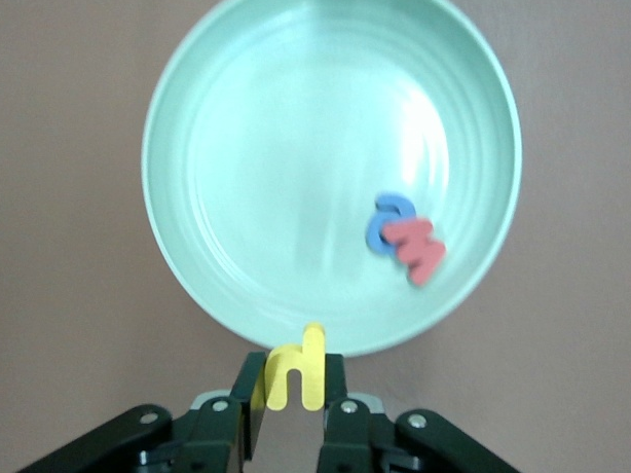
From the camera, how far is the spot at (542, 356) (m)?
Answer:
~0.211 meters
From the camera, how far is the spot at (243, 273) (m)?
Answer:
~0.235 meters
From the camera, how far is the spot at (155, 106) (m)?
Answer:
~0.221 meters
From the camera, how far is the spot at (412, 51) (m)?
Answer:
~0.207 meters
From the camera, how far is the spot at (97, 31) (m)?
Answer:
~0.259 meters
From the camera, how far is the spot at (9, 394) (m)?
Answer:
~0.287 meters
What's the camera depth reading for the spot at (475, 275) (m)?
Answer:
~0.191 meters
